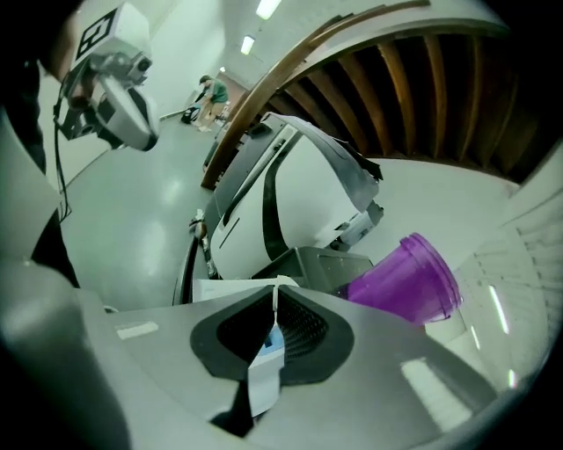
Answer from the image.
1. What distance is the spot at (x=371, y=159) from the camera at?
131 centimeters.
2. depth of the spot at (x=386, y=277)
18 centimeters.
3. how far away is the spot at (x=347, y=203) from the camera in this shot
41 centimeters.
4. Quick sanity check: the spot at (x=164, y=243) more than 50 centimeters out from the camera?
Yes.
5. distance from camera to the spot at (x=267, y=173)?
50 centimeters.
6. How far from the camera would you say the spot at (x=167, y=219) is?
92 centimeters.
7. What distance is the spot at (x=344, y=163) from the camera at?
37 centimeters.
